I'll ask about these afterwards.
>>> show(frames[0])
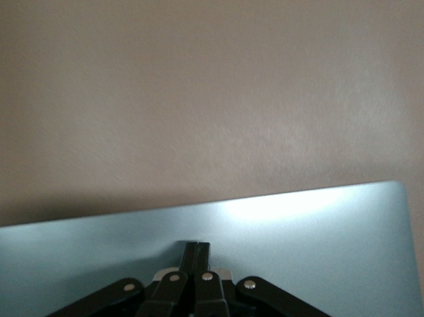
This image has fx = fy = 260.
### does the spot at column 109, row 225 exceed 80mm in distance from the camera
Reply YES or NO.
YES

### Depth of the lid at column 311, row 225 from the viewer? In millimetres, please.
187mm

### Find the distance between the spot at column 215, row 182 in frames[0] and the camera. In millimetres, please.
187mm

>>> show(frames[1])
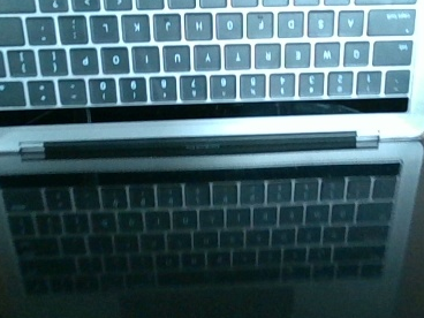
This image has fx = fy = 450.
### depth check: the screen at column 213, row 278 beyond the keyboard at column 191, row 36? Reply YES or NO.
NO

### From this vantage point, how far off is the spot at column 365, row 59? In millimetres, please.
282mm

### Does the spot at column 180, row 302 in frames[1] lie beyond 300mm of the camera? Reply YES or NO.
NO

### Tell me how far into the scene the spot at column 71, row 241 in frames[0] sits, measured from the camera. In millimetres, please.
166mm

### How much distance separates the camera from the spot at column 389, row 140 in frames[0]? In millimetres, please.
206mm

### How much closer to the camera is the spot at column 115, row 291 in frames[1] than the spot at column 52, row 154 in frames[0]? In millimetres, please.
34mm

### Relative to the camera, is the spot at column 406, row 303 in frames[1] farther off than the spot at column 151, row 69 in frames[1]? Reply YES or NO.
NO

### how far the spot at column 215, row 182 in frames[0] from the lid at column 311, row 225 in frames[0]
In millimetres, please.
77mm

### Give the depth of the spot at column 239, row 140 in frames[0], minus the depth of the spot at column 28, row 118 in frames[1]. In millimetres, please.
-91mm

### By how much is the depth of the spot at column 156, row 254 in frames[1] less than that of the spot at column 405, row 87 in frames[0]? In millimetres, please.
47mm

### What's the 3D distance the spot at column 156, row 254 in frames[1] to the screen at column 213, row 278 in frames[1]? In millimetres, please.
28mm

